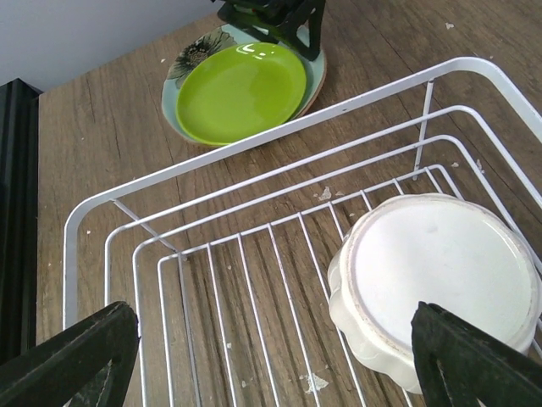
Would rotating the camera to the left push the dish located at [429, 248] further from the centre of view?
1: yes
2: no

1

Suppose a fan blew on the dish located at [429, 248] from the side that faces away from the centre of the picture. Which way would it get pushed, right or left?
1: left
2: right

1

